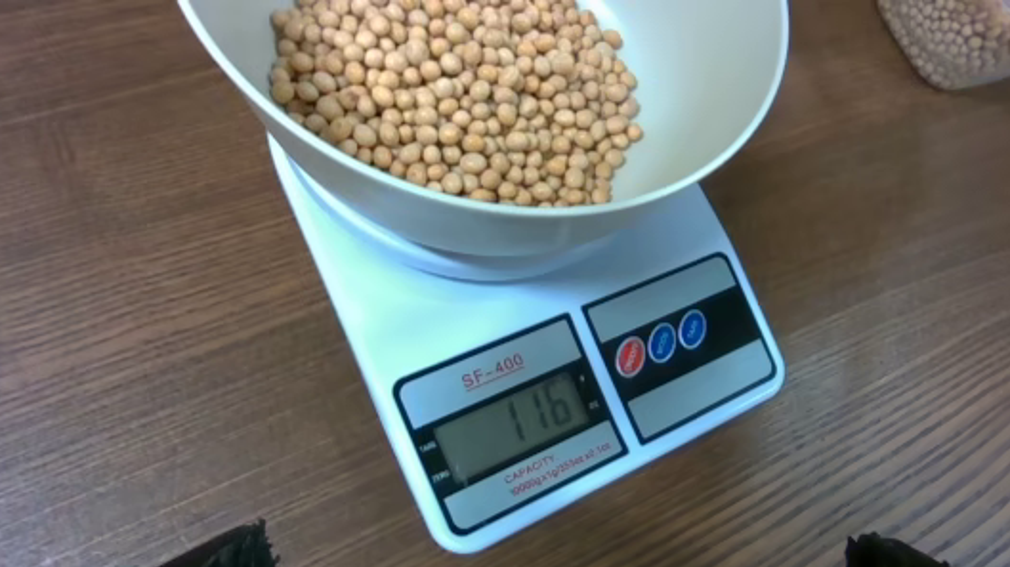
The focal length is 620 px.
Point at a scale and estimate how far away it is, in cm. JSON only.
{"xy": [556, 363], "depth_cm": 22.3}
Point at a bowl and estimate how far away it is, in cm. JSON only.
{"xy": [703, 54], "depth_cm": 21.4}
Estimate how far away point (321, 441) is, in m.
0.21
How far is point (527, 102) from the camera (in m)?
0.21
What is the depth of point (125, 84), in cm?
23.1
